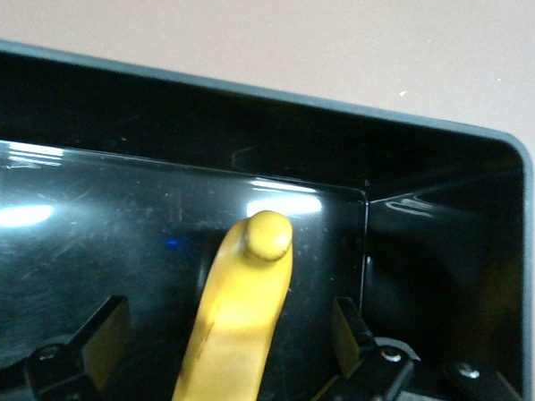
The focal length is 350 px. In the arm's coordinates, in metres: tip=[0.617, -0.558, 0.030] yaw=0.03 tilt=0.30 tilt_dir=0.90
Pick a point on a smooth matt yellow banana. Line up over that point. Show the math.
Smooth matt yellow banana: pixel (237, 316)
Spot straight below the gripper: (231, 321)
Offset right in the image: about 0.001 m
Offset up in the image: about 0.005 m
Image right, in the arm's axes = (cos(yaw), sin(yaw)) = (cos(0.03), sin(0.03)) = (1.000, 0.030)
Image up, in the arm's axes = (-sin(yaw), cos(yaw)) = (-0.030, 1.000)
Move = offset right * image right + offset up * image up = 0.001 * (1.000, 0.030) + 0.005 * (-0.030, 1.000) = (0.001, 0.005) m
Goal = tip + move = (0.617, -0.558) + (0.001, 0.005) = (0.618, -0.553) m
Distance to move = sqrt(0.001^2 + 0.005^2) = 0.005 m
Lined up to begin with (within 0.02 m)? 0.005 < 0.02, so yes
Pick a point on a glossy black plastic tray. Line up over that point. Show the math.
Glossy black plastic tray: pixel (429, 231)
Spot straight below the gripper: (231, 321)
Offset right in the image: about 0.096 m
Offset up in the image: about 0.039 m
Image right, in the arm's axes = (cos(yaw), sin(yaw)) = (cos(0.03), sin(0.03)) = (1.000, 0.030)
Image up, in the arm's axes = (-sin(yaw), cos(yaw)) = (-0.030, 1.000)
Move = offset right * image right + offset up * image up = 0.096 * (1.000, 0.030) + 0.039 * (-0.030, 1.000) = (0.095, 0.042) m
Goal = tip + move = (0.617, -0.558) + (0.095, 0.042) = (0.712, -0.516) m
Distance to move = sqrt(0.095^2 + 0.042^2) = 0.104 m
Lined up to begin with (within 0.02 m)? 0.104 >= 0.02, so no
